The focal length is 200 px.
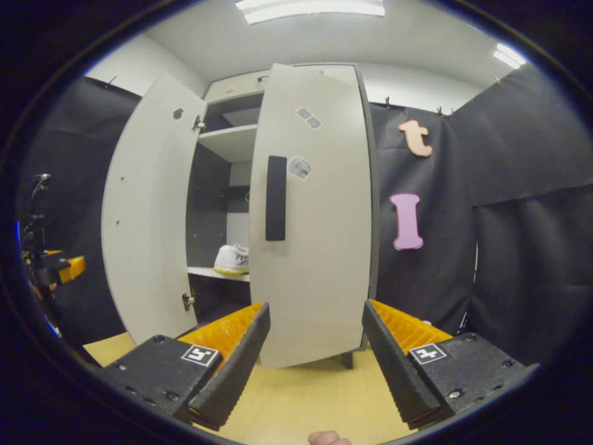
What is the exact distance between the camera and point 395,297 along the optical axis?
2.745ft

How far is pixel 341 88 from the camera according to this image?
1.347 ft

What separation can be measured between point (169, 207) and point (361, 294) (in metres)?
0.519

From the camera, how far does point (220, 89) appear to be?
1.651 ft

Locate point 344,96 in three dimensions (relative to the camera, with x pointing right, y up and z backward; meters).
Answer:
(0.118, 0.375, -0.407)

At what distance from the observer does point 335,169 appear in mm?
388

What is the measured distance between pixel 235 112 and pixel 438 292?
1341 millimetres

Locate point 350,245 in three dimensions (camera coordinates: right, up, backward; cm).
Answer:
(10.9, -5.2, -38.8)

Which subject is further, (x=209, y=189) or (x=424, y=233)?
(x=424, y=233)

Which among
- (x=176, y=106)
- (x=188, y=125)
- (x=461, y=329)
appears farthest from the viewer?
(x=461, y=329)

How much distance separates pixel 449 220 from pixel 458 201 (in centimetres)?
14.4

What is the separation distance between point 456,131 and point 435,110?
0.257m

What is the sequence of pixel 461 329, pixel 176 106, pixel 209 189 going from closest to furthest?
pixel 176 106
pixel 209 189
pixel 461 329

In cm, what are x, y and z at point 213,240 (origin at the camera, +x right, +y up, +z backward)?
(-29.1, -6.8, -64.6)

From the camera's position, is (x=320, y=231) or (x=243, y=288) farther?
(x=243, y=288)

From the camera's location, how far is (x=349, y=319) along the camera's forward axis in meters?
0.379

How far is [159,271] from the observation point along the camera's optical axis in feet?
1.239

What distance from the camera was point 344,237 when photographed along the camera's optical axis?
38.6 centimetres

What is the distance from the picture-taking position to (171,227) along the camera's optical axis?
0.437 meters

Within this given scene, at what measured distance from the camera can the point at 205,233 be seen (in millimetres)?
601

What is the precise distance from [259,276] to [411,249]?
807 millimetres

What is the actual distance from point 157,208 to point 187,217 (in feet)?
0.406

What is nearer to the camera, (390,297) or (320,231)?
(320,231)
